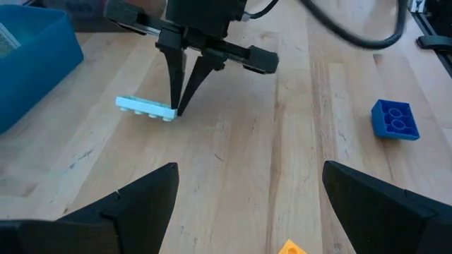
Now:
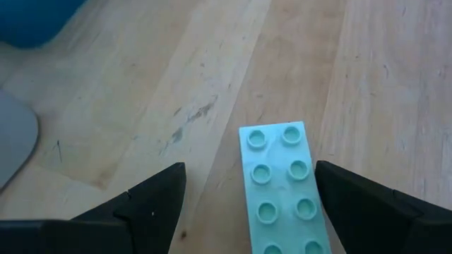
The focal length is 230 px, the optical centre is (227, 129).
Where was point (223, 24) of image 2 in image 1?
[105, 112]
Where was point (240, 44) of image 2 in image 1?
[112, 120]
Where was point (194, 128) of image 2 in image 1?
[81, 162]
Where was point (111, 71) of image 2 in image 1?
[42, 140]
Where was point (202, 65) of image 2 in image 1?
[91, 132]
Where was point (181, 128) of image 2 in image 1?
[74, 163]
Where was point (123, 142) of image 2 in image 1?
[42, 173]
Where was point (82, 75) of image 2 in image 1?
[25, 144]
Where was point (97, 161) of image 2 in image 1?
[26, 184]
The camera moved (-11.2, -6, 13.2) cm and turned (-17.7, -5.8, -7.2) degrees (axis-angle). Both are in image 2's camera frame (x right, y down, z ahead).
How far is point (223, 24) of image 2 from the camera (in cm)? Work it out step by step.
Match in image 1: (105, 112)
Lens distortion: small
Corrected for the turn = (105, 112) rotated by (17.7, 5.8, 7.2) degrees = (133, 24)
Disparity in x = 133 - 223 = -90 px
Pixels from centre = 133 - 227 = -94 px
Depth = (focal length * move right - pixels from centre * move ahead) / disparity = (230 * (-11.2) - (-94) * 13.2) / (-90) = (-2576 - (-1240.8)) / (-90) = -1335.2 / (-90) = 14.8 cm
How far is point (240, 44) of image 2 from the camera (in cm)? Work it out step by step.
Match in image 1: (112, 120)
Lens distortion: small
Corrected for the turn = (112, 120) rotated by (17.7, 5.8, 7.2) degrees = (140, 34)
Disparity in x = 140 - 240 = -100 px
Pixels from centre = 140 - 227 = -87 px
Depth = (focal length * move right - pixels from centre * move ahead) / disparity = (230 * (-11.2) - (-87) * 13.2) / (-100) = (-2576 - (-1148.4)) / (-100) = -1427.6 / (-100) = 14.3 cm
